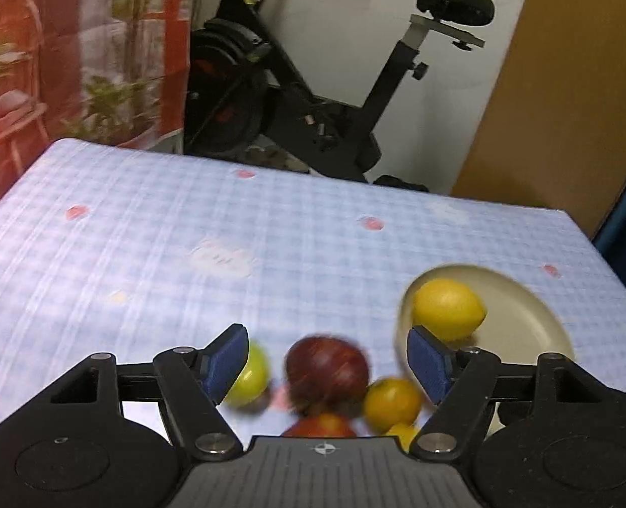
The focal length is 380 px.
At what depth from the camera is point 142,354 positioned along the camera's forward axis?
0.901 feet

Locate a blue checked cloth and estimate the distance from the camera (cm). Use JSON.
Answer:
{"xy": [182, 256], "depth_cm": 36.1}

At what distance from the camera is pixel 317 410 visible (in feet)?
0.816

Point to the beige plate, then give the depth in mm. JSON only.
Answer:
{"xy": [524, 321], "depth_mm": 366}

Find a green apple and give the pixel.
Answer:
[252,374]

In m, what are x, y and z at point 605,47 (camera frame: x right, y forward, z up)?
(0.477, 0.410, 0.339)

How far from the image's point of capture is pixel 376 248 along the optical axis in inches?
16.62

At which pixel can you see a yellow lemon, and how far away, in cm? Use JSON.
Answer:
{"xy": [448, 309], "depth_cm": 30.6}

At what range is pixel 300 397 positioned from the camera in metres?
0.250

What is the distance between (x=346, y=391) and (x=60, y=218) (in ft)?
1.182

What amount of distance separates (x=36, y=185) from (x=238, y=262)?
308mm

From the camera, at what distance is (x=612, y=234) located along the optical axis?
55.6 cm

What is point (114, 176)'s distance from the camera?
17.18 inches

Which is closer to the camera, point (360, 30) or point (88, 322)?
point (88, 322)

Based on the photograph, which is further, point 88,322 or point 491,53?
point 491,53

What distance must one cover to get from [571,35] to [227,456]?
692mm

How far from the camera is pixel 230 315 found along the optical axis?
1.056 ft

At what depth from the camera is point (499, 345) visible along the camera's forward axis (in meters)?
0.339

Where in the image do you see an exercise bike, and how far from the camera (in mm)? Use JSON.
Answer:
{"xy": [313, 105], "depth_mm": 870}

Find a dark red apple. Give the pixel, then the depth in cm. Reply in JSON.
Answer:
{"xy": [328, 369], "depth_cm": 24.3}

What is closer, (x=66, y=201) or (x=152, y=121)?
(x=66, y=201)

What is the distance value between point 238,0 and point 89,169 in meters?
0.820

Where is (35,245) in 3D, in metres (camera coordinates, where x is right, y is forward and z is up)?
(-0.299, 0.325, 0.006)
